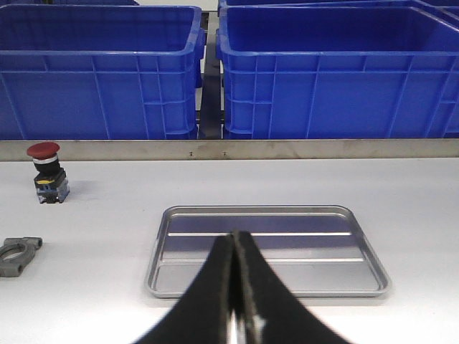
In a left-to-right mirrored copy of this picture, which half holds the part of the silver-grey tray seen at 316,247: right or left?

Left.

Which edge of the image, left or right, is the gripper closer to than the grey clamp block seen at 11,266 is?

Right.

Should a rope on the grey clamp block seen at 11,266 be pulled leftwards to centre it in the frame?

No.

